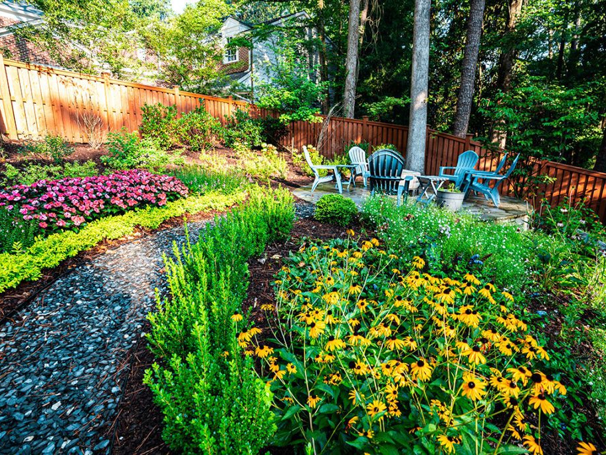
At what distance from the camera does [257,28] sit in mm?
14177

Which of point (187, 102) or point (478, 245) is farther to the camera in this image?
point (187, 102)

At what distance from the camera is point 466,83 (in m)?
8.32

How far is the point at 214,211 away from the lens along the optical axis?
15.3 ft

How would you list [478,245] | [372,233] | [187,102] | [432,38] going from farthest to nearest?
[432,38], [187,102], [372,233], [478,245]

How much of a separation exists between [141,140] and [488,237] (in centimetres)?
766

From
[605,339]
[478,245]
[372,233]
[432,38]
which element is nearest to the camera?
[605,339]

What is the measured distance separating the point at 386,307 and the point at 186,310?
128cm

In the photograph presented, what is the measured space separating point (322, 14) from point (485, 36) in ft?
21.1

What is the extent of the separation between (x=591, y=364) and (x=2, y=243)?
489 centimetres

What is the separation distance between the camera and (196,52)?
13581 mm

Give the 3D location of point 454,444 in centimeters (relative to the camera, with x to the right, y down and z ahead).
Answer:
(58, 83, 122)

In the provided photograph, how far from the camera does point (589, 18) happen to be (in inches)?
383

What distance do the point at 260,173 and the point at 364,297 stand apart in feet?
17.3

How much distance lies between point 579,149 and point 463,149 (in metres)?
9.68

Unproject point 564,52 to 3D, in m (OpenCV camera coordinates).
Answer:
(11.38, -7.58, 13.74)

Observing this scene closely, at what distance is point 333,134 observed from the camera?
10032mm

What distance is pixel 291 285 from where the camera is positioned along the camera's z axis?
2.62 metres

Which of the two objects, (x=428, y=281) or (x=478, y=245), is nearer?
(x=428, y=281)

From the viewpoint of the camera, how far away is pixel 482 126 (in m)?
13.5

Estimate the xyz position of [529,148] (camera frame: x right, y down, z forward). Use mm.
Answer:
(4354, -1522, 6076)

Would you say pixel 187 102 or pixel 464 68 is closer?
pixel 464 68

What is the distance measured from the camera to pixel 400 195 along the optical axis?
16.7 ft
